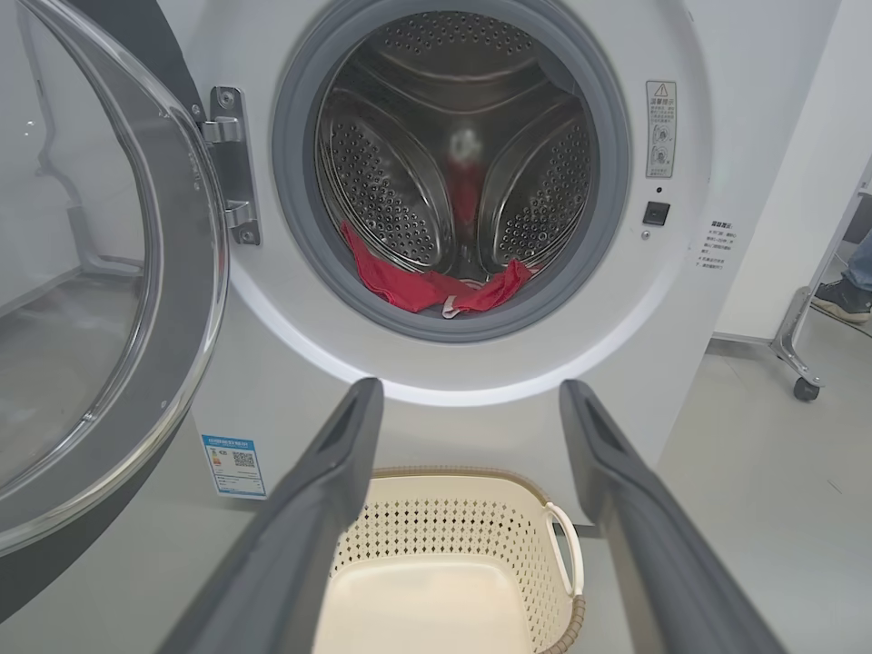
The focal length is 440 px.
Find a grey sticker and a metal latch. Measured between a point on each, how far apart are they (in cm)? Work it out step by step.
Grey sticker: pixel (662, 89), depth: about 36.3 cm
Metal latch: pixel (222, 130), depth: about 37.0 cm
Difference in the image plane: about 37.4 cm
Depth difference = 37.0 - 36.3 = 0.7 cm
Distance = sqrt(difference in the image plane^2 + depth difference^2) = sqrt(37.4^2 + 0.7^2) = 37.4 cm
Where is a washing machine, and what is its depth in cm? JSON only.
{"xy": [262, 148], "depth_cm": 39.6}
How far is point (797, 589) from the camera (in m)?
0.60
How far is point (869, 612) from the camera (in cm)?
58.3
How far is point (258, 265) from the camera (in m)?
0.45
